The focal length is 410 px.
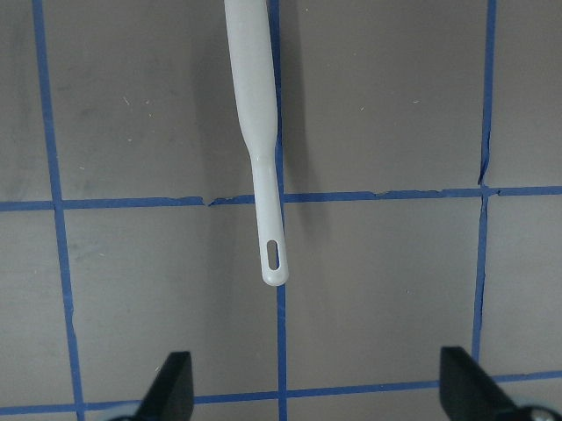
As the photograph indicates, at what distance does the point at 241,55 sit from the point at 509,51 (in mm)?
306

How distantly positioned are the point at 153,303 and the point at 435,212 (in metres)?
0.348

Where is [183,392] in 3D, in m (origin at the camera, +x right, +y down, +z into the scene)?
(-0.032, 0.059, 0.132)

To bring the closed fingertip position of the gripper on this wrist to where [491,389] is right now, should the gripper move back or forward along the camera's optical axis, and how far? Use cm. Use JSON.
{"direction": "back", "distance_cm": 4.6}

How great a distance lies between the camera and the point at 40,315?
1.531 feet

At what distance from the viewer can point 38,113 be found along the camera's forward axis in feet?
1.422

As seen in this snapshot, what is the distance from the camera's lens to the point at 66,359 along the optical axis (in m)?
0.477

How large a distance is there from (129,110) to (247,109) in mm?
137

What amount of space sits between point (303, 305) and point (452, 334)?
19.4 centimetres

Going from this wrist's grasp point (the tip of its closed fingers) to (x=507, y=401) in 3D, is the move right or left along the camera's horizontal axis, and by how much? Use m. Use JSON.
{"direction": "right", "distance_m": 0.050}

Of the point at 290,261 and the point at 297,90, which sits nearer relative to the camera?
the point at 297,90

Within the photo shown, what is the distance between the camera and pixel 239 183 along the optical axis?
1.512ft

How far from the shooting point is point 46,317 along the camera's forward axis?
1.533ft

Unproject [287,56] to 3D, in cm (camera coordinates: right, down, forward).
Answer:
(0.6, -16.9, 44.2)

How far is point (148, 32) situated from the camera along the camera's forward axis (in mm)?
429

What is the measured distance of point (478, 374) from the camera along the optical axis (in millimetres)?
122

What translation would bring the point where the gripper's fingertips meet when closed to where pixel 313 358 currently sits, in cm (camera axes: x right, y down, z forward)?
(2.6, 12.2, 34.0)

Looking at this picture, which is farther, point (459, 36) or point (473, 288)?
point (473, 288)

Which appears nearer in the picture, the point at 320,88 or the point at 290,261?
the point at 320,88

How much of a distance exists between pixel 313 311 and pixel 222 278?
0.380 ft

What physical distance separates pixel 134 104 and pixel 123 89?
0.063 ft

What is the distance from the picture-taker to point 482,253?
0.496 m

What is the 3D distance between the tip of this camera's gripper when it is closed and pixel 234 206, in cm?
31.8

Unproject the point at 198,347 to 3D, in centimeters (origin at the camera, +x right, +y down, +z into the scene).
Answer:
(-9.9, 16.3, 48.7)

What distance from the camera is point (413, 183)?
47.6 cm
